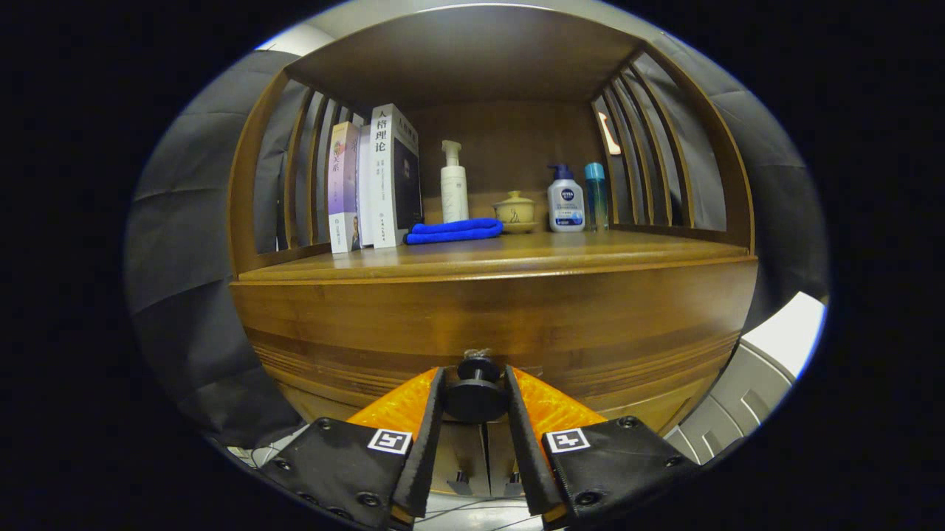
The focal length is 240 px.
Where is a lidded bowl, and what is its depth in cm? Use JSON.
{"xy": [515, 212], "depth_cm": 38.2}
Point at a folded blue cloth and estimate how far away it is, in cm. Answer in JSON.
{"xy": [454, 230], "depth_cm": 33.0}
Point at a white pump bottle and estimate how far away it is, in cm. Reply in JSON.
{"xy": [454, 184], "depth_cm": 36.8}
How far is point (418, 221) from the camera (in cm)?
43.4
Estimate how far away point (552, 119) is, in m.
0.408
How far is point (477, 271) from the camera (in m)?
0.141
